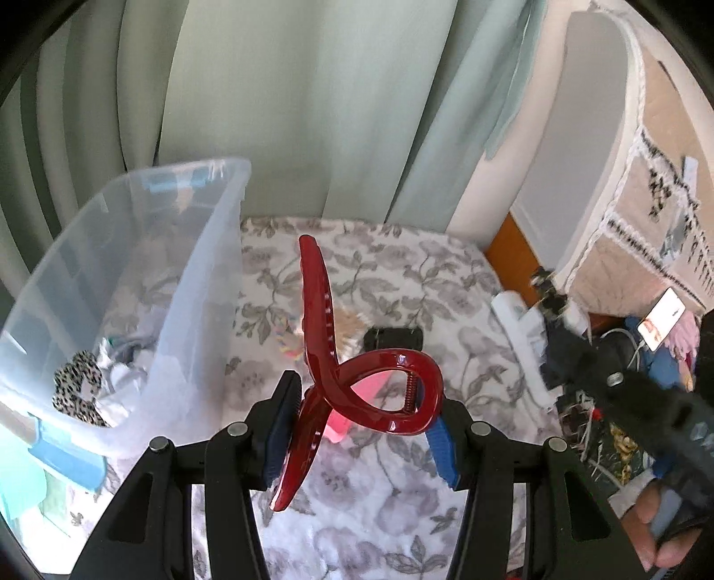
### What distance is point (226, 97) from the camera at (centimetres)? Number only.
23.8

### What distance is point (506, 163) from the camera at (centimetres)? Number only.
37.7

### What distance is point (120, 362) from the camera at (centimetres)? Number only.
23.7

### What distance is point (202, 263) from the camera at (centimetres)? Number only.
15.5

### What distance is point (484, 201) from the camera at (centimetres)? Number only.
44.2

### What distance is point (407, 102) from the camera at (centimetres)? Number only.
27.5

